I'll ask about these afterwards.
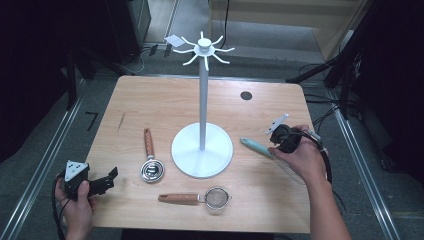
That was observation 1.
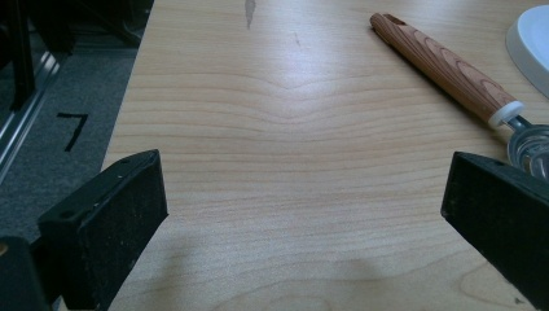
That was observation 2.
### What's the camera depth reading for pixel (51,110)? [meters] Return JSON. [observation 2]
{"result_m": 1.073}

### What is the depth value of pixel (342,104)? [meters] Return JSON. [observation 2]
{"result_m": 0.166}

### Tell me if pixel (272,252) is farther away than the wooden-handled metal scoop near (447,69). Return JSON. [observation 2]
{"result": false}

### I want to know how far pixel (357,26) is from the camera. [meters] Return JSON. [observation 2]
{"result_m": 0.223}

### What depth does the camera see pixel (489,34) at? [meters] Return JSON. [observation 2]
{"result_m": 0.242}

